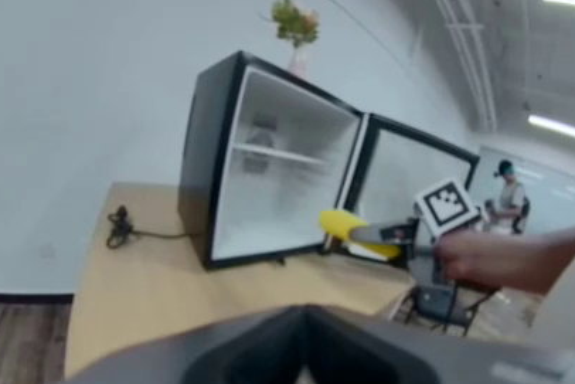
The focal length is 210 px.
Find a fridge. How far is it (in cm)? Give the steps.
Position in the image: (360, 155)
Opposite edges: (276, 258), (345, 103)
Size in pixels = sqrt((345 - 276)^2 + (258 - 103)^2) = 170 px
Physical size ≈ 46.9 cm
Distance = focal length * physical size / size in pixels = 210 * 46.9 / 170 = 57.9 cm
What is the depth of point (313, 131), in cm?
72.0
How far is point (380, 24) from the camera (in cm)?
151.2
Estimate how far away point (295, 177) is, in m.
0.786
